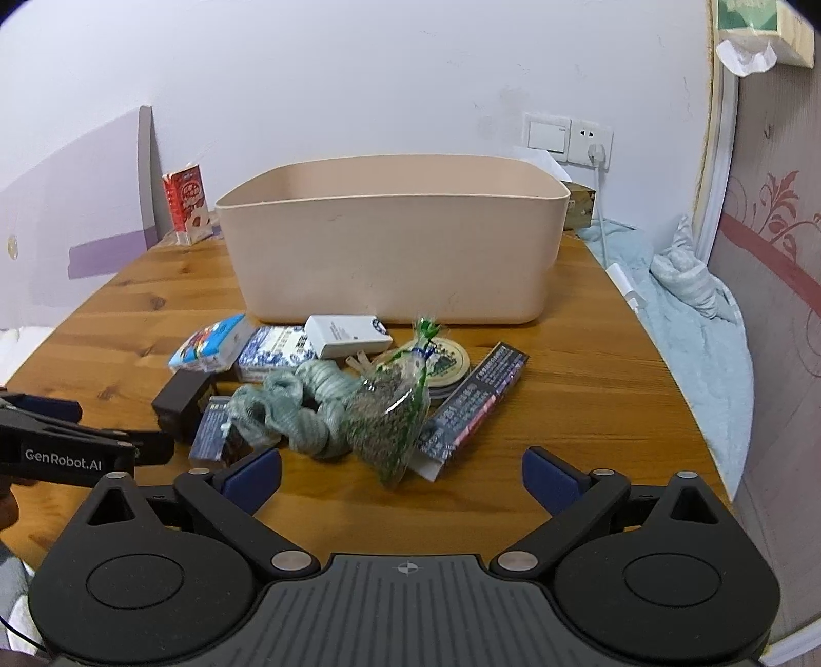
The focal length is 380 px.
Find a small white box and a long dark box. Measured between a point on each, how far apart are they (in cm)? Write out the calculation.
Small white box: pixel (349, 336), depth ≈ 27.5 cm
Long dark box: pixel (474, 395), depth ≈ 23.0 cm
Gap across the image ≈ 9.2 cm
Depth gap = 27.5 − 23.0 = 4.5 cm
Total distance = √(gap across the image² + depth gap²) = √(9.2² + 4.5²) = 10.2 cm
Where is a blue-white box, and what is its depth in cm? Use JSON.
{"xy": [274, 354], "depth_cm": 26.9}
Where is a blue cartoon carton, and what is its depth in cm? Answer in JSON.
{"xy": [210, 344], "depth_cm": 25.4}
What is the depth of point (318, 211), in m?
0.250
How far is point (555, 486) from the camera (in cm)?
10.6
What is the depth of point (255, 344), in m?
0.278
